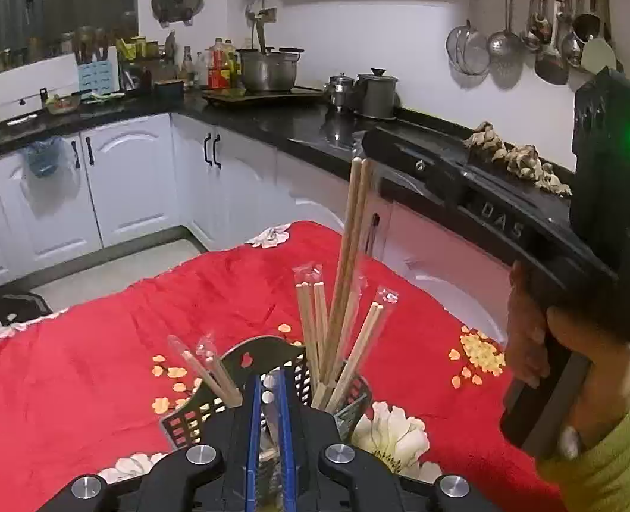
Query: How far is point (251, 367) from where the picture was taken, in cm? Return JSON.
Result: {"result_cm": 29.9}
Query: Looking at this photo, what's the depth of the red flowered cloth @ (54, 382), in cm? Return JSON.
Result: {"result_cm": 37.4}
Query: does the camera sit more than 200 cm from the black counter @ (311, 125)
Return JSON.
Result: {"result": false}
